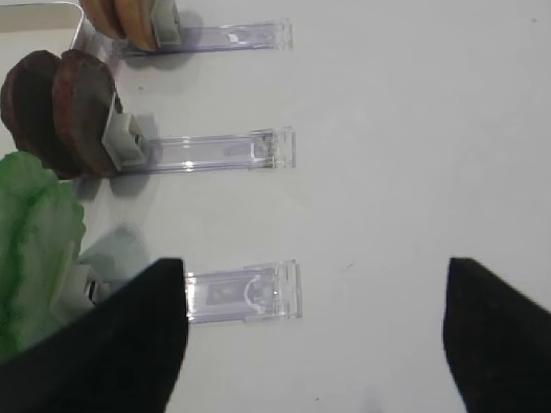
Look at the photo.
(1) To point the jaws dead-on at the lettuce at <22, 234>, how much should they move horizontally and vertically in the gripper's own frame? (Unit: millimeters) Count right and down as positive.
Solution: (-131, 37)
